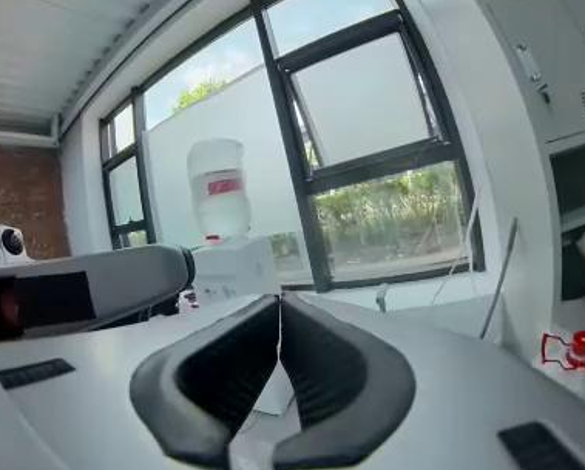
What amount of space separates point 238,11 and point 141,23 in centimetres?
92.1

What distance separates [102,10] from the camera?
1014 mm

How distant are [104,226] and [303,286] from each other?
2623mm

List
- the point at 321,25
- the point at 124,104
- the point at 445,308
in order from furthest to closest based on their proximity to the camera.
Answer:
the point at 124,104, the point at 321,25, the point at 445,308

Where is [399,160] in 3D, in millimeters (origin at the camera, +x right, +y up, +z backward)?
(598, 392, -1178)

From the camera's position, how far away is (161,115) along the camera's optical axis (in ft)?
6.405

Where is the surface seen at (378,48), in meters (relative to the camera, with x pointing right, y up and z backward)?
(0.585, 1.158, -1.133)

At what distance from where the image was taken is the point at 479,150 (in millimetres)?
818

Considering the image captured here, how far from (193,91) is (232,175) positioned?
4.552ft

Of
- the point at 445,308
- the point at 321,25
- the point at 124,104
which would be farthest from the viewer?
the point at 124,104

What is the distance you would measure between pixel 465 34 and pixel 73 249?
14.950ft

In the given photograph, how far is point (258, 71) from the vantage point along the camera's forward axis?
1.436 meters

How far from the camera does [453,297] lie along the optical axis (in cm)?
99.3

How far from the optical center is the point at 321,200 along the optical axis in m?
1.516

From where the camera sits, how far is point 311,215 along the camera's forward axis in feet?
4.710

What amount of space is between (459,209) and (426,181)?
0.837 feet

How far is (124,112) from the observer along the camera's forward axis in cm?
220.3

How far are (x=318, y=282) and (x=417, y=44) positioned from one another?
1553 mm

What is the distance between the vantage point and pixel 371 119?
1.299m

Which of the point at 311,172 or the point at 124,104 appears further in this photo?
the point at 124,104

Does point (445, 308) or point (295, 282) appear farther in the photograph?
point (295, 282)

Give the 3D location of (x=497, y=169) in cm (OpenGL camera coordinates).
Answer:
(77.5, 19.9, -69.0)

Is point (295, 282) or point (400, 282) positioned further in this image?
point (295, 282)
